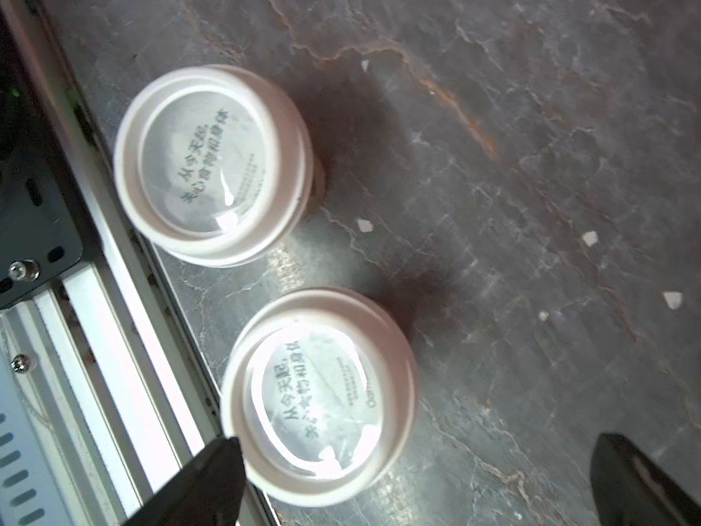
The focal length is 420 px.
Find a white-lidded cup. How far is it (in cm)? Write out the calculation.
Location: (321, 380)
Endpoints: (221, 397), (417, 397)
Apparent size = 417 - 221 = 196 px
Real size ≈ 6.8 cm
Depth = focal length * real size / apparent size = 420 * 6.8 / 196 = 14.6 cm
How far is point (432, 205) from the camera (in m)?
0.22
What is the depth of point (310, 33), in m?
0.23
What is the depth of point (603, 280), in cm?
21.1
